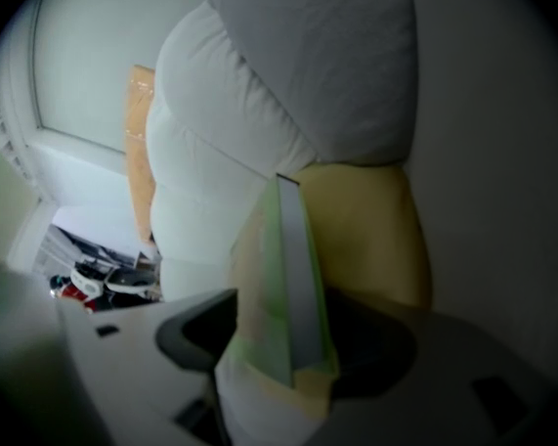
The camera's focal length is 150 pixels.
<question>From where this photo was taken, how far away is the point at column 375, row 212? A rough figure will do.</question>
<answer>Approximately 106 mm</answer>
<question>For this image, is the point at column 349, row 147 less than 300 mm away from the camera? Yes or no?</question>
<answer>Yes</answer>
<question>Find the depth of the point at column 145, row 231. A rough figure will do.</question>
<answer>Approximately 1360 mm</answer>
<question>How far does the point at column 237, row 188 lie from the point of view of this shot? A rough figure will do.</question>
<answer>Approximately 292 mm</answer>
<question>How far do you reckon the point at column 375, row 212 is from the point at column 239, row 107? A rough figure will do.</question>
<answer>Approximately 205 mm</answer>
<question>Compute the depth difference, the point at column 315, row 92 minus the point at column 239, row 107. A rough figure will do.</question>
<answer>Approximately -62 mm</answer>
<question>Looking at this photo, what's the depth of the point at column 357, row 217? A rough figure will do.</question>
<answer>Approximately 114 mm</answer>
